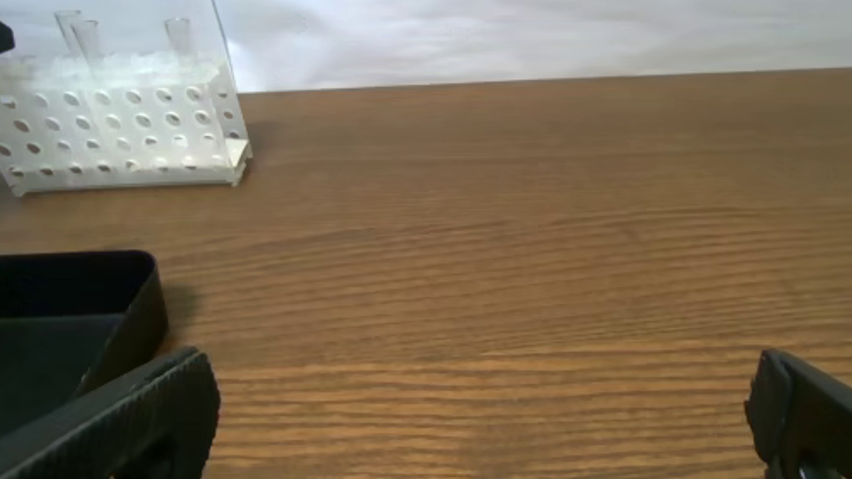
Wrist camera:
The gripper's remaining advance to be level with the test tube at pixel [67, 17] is 326 millimetres.
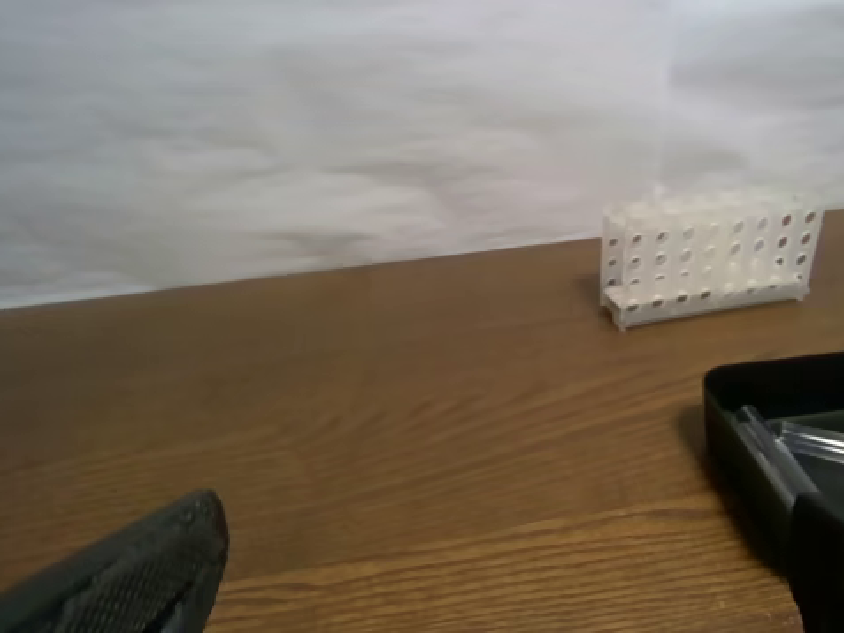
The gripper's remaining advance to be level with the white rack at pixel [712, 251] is 385 millimetres.
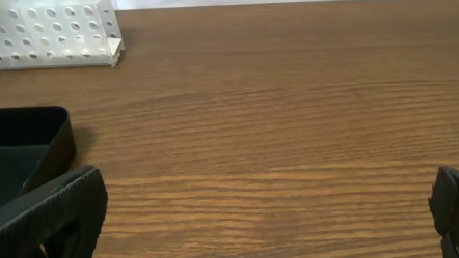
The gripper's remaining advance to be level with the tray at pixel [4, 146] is 182 millimetres.
